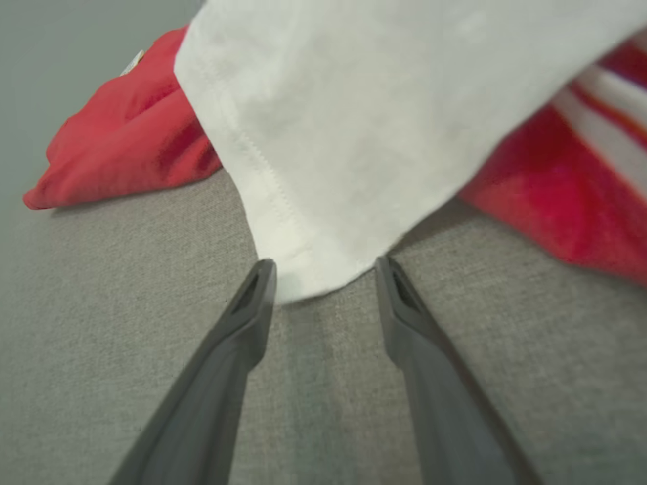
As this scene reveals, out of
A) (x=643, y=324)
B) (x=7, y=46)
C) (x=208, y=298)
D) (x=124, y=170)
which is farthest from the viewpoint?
(x=7, y=46)

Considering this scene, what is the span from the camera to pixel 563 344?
0.222 feet

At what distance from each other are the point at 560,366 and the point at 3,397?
260 mm

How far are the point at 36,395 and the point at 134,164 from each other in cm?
12.6

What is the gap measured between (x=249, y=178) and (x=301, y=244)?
0.04 m

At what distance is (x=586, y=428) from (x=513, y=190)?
0.05 meters

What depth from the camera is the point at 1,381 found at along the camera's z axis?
17.8 cm

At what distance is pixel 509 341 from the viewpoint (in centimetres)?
7.2

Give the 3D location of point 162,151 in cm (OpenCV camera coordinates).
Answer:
(-7.2, -4.1, 14.9)

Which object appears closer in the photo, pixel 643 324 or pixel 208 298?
pixel 643 324

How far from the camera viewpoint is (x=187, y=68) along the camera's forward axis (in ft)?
0.48

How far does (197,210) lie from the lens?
145mm

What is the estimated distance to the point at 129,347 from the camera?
0.425 ft

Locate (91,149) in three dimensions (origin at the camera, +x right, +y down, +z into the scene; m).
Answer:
(-0.130, -0.053, 0.184)

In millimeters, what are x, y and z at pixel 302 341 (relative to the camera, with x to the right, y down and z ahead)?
(-6, 29, 94)

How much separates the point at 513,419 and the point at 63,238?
26.0cm

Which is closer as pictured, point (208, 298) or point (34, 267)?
point (208, 298)

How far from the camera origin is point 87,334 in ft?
0.49

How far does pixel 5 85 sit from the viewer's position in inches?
21.64

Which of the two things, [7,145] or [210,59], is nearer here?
[210,59]

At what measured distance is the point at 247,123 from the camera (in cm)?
13.2

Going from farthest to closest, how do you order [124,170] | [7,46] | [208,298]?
[7,46], [124,170], [208,298]

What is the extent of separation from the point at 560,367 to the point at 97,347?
0.17 meters
